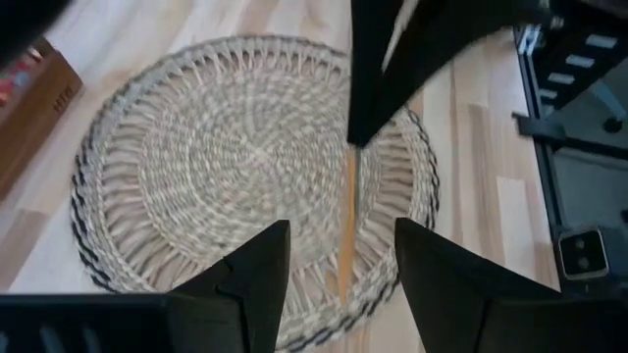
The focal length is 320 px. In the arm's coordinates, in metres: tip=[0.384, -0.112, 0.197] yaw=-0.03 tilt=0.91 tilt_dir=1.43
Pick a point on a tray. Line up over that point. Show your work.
Tray: at (34, 102)
Spot straight below the gripper: (297, 320)
Gap right in the picture ≈ -0.265 m
Gap up in the picture ≈ 0.181 m
Picture right, in the arm's axes = (cos(yaw), sin(yaw)) = (cos(-0.03), sin(-0.03)) = (1.000, -0.030)
Picture up, in the arm's axes = (-sin(yaw), cos(yaw)) = (0.030, 1.000)
Move = gap right × picture right + gap up × picture up = -0.265 × (1.000, -0.030) + 0.181 × (0.030, 1.000) = (-0.260, 0.189) m
Goal = tip + move = (0.384, -0.112) + (-0.260, 0.189) = (0.124, 0.077) m
Length of the move = √((-0.260)² + 0.189²) = 0.321 m
Lined up before moving (within 0.02 m)? 0.321 ≥ 0.02, so no
